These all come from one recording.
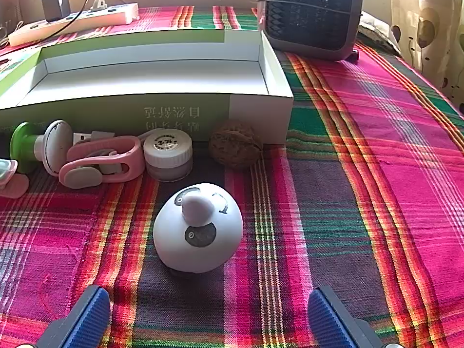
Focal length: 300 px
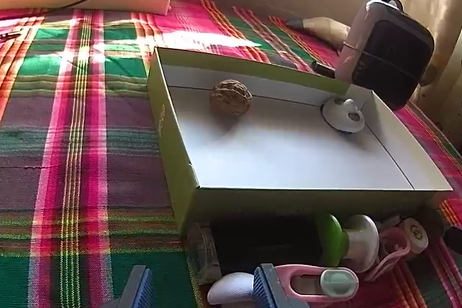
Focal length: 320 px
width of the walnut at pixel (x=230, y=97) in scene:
3.0 cm
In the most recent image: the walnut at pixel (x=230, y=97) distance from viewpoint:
22.4 cm
